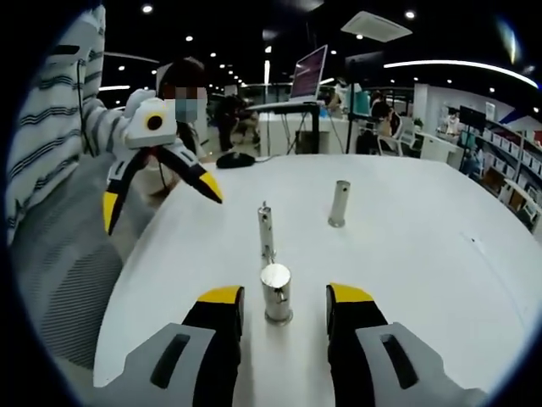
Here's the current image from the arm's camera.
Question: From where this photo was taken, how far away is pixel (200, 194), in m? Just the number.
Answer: 0.35

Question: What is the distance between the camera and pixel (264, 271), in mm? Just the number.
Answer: 111

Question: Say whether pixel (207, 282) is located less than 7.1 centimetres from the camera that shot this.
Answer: no

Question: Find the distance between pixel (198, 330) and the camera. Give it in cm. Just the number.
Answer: 6

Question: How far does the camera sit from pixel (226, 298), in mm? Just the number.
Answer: 89

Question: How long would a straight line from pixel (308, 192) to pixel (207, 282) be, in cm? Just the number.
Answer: 24

